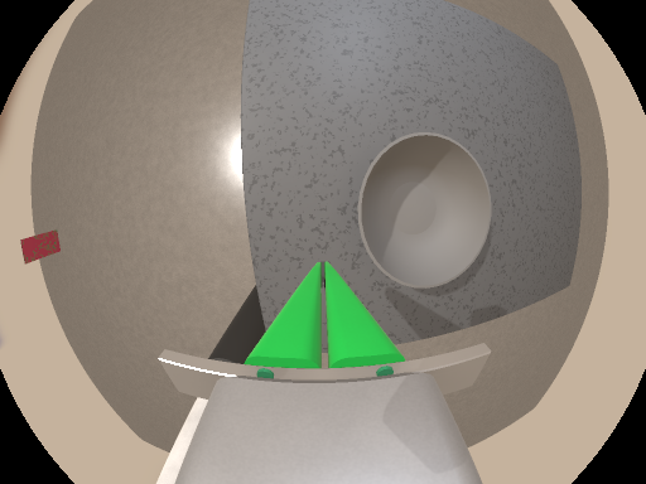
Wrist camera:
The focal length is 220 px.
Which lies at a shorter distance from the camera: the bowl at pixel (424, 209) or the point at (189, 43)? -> The bowl at pixel (424, 209)
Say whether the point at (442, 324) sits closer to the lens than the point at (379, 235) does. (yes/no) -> No
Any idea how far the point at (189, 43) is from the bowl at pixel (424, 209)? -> About 181.9 cm
